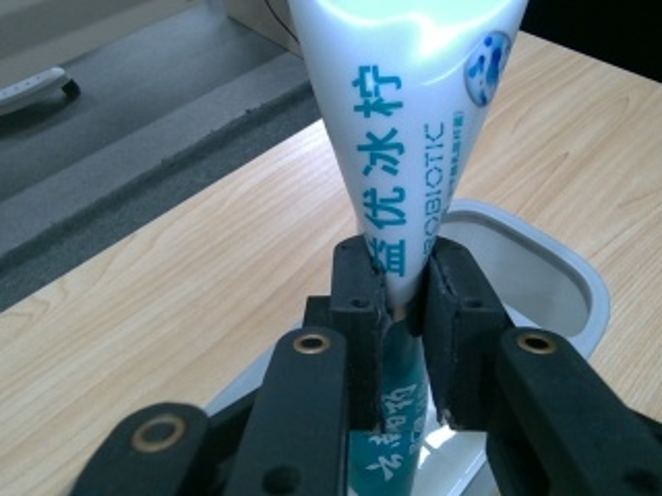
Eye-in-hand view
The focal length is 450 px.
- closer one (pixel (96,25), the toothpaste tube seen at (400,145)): The toothpaste tube seen at (400,145).
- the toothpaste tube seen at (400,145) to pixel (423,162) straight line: 5 mm.
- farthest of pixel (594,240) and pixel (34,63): Pixel (34,63).
